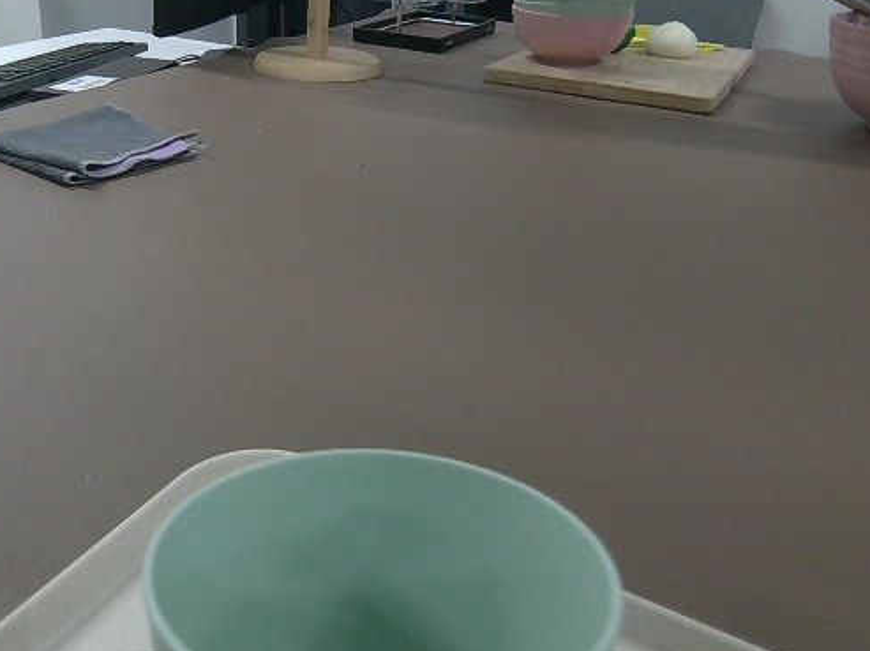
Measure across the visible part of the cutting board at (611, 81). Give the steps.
True span ≈ 26.2 cm
Edges: (486, 81), (736, 81)
Span in pixels = 736 - 486 = 250 px
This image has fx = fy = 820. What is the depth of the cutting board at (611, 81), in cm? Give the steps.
Distance from the camera = focal length × true span / span in pixels = 820 × 26.2 / 250 = 85.9 cm
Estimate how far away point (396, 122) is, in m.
0.744
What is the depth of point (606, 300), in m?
0.431
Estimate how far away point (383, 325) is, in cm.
40.1
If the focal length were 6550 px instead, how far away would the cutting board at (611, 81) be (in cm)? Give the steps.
Distance from the camera = focal length × true span / span in pixels = 6550 × 26.2 / 250 = 686.4 cm
